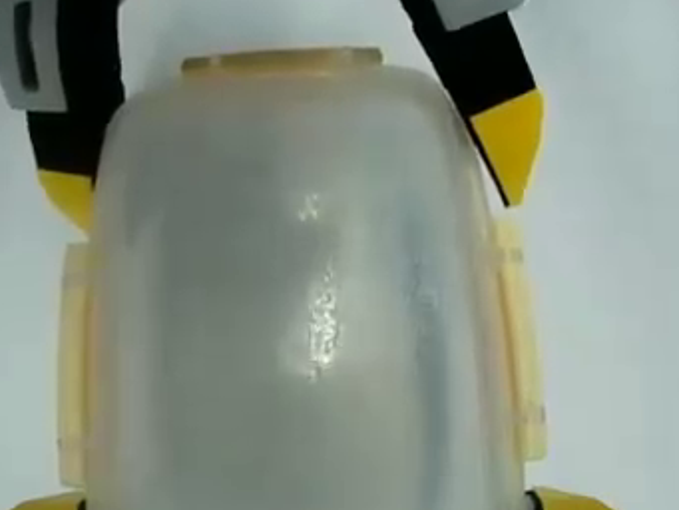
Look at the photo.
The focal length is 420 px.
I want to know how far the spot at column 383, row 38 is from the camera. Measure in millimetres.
222 millimetres
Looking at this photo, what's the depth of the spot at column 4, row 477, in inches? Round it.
5 inches
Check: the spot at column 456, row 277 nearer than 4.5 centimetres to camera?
No
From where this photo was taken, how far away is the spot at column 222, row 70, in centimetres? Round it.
12 centimetres
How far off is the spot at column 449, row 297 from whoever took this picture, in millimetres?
105 millimetres
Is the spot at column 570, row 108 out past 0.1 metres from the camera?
Yes
